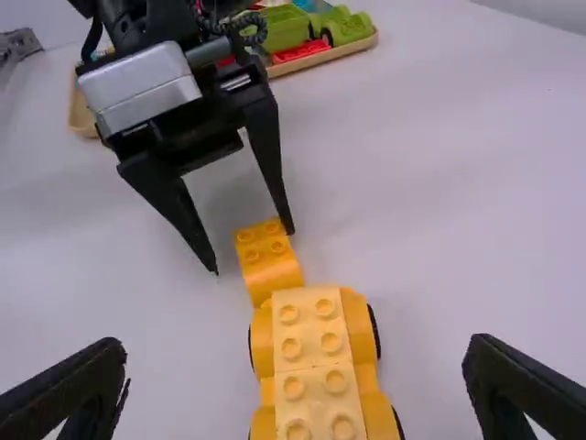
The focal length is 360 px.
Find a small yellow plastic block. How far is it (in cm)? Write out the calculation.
Location: (269, 263)
Edge pixels: (242, 270), (293, 253)
Size in pixels = sqrt((293 - 242)**2 + (270 - 253)**2) = 54 px
Real size ~ 3.1 cm
Distance = focal length * real size / size in pixels = 360 * 3.1 / 54 = 20.7 cm
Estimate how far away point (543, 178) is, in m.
0.248
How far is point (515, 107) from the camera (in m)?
0.311
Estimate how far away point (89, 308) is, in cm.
22.9
